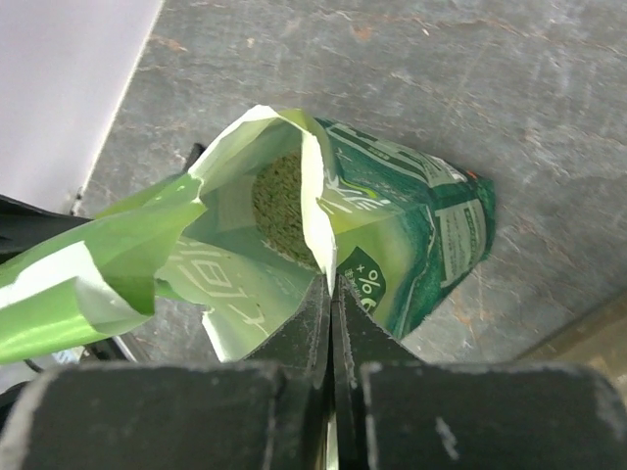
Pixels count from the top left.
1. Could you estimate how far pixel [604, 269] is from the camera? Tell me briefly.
Estimated at 0.275 m.
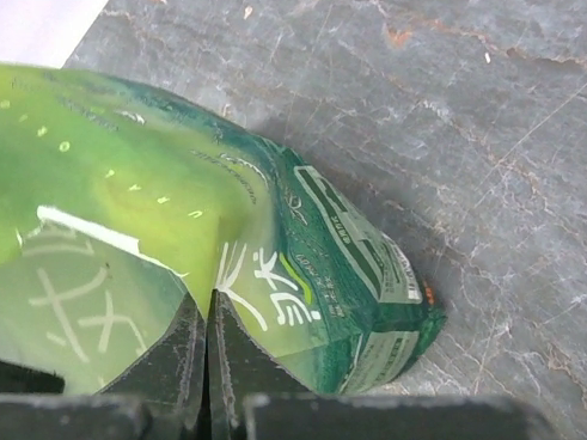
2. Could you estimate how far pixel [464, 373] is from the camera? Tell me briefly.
Estimated at 0.312 m.
